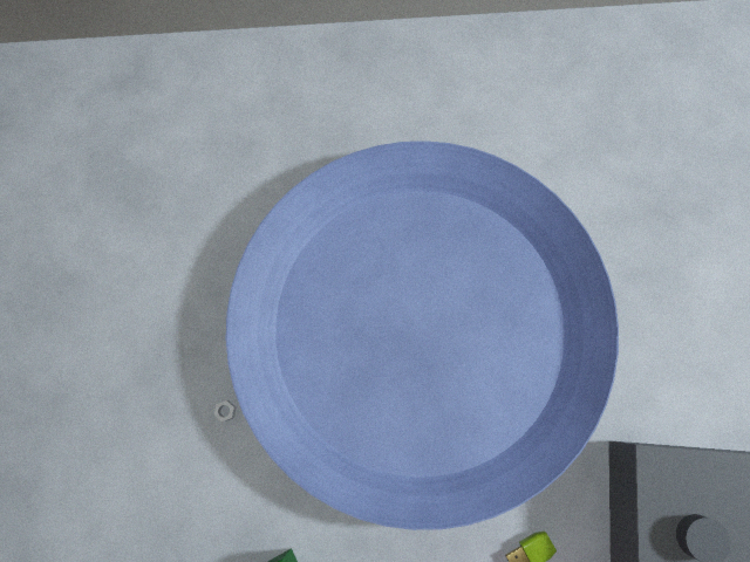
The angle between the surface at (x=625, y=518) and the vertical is 0°.
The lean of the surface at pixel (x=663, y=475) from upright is 90°.
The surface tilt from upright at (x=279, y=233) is 49°.
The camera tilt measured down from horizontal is 77°.
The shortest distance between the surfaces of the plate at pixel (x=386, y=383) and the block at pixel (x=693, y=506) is 0.02 meters.
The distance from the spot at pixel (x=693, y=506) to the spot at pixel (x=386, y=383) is 0.20 meters.
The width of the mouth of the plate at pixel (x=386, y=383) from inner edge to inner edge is 0.26 meters.
